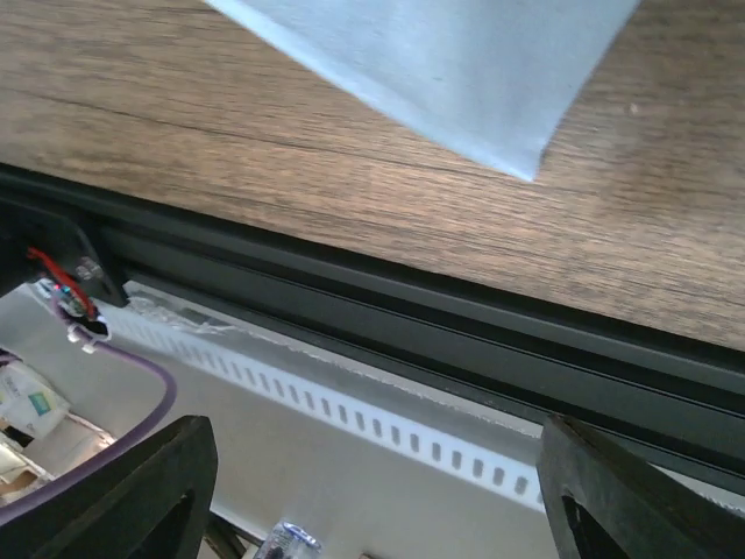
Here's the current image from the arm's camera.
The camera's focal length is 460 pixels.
<question>Sighting down the gripper, is the light blue cloth seen at [482, 76] within 5 cm of that line? Return a boolean.</question>
<answer>False</answer>
<question>Along the gripper's forward direction, how far do the fingertips have left to the light blue cloth seen at [482, 76], in centimetres?</question>
<answer>~5.1 cm</answer>
